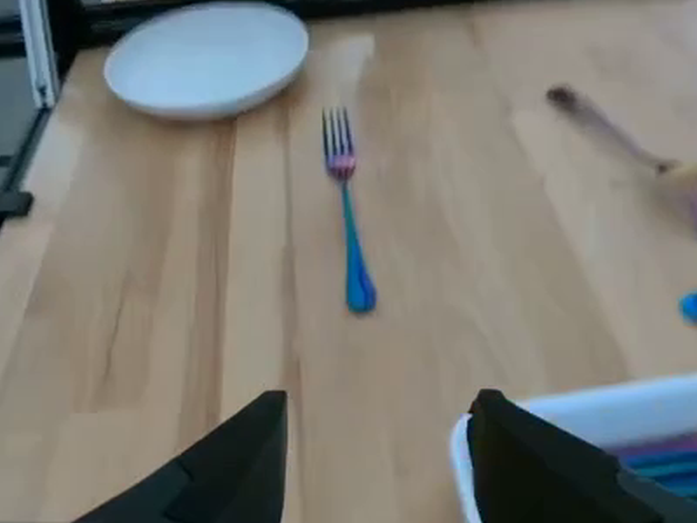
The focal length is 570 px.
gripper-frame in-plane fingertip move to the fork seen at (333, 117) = left: 0.4 centimeters / up: 4.2 centimeters
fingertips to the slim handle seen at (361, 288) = 26.0 centimeters
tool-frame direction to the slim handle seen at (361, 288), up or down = down
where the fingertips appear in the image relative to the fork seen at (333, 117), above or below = below
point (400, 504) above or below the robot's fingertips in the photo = below
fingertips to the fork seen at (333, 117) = 43.0 centimeters
